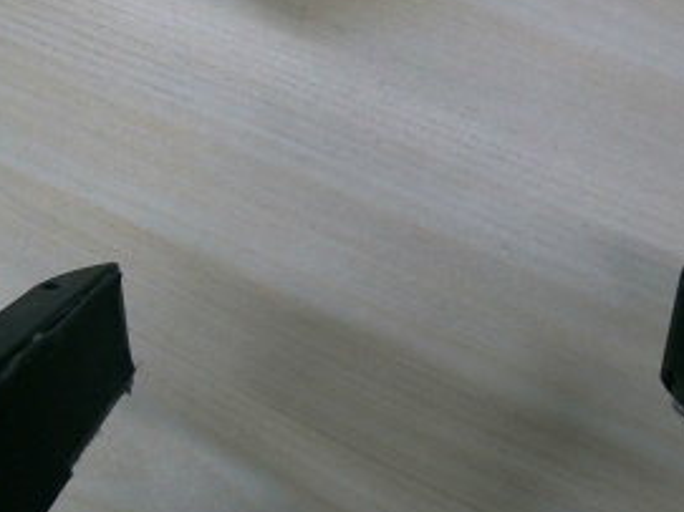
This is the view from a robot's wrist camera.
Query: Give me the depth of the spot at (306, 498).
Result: 115 millimeters
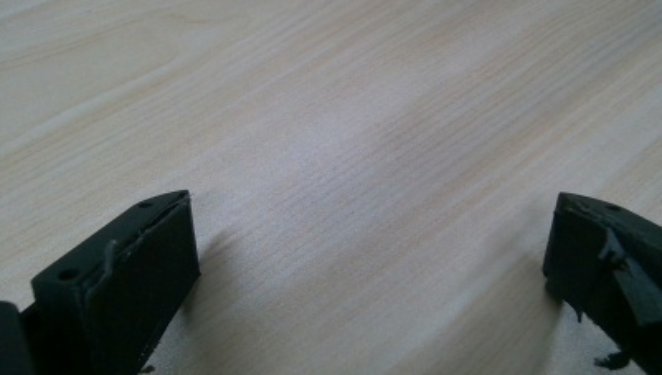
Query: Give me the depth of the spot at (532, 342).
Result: 88 millimeters
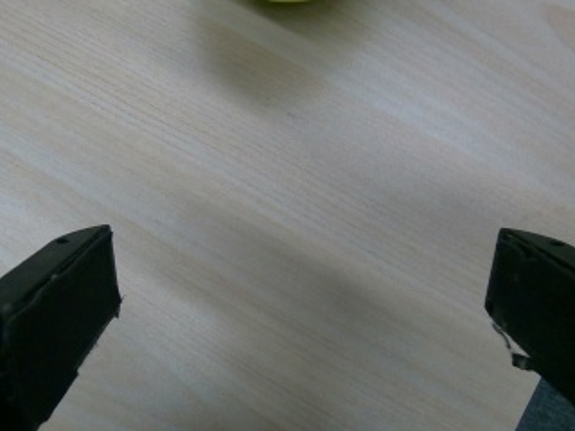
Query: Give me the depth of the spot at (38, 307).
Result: 62 millimeters
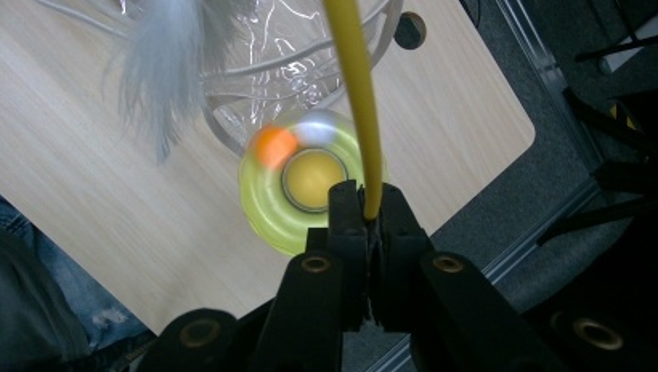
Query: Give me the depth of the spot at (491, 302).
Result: 60 millimeters
